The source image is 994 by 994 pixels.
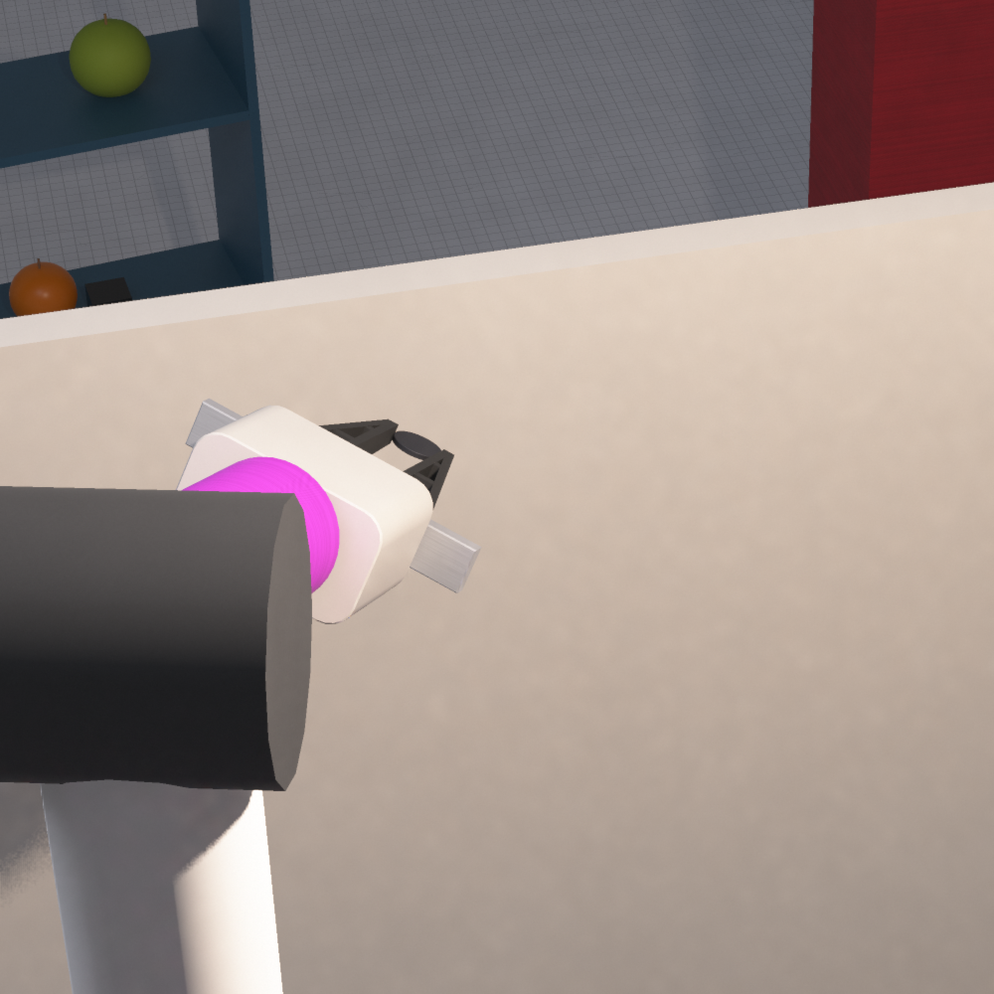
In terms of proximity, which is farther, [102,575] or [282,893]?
[282,893]

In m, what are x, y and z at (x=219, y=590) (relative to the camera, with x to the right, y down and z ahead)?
(-0.053, 0.018, 0.602)

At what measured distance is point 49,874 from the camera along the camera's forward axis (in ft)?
4.440

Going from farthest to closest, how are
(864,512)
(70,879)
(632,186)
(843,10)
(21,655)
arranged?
(632,186) → (843,10) → (864,512) → (70,879) → (21,655)

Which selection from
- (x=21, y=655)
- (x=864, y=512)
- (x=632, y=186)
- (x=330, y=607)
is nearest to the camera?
(x=21, y=655)

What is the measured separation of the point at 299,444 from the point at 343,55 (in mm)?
2944

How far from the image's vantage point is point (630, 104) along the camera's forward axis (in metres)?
3.777

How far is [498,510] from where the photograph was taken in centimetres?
129.2

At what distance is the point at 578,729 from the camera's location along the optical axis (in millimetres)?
1368

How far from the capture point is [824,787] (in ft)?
4.653

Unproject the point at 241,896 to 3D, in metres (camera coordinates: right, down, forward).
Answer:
(-0.053, 0.083, 0.654)

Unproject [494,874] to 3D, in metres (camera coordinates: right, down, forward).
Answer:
(-0.001, 0.168, 1.407)

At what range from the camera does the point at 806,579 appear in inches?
53.03

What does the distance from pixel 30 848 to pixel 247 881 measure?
707 mm

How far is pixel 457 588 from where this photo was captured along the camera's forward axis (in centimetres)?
103.0

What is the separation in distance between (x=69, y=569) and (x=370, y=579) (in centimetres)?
38.7

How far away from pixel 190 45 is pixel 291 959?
5.398ft

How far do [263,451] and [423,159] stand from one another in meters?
2.721

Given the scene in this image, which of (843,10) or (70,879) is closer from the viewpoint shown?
(70,879)

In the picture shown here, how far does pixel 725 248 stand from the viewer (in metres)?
1.242

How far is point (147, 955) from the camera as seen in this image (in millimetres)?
652

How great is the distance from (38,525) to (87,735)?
4.2 cm

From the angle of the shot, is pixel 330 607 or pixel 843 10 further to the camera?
pixel 843 10
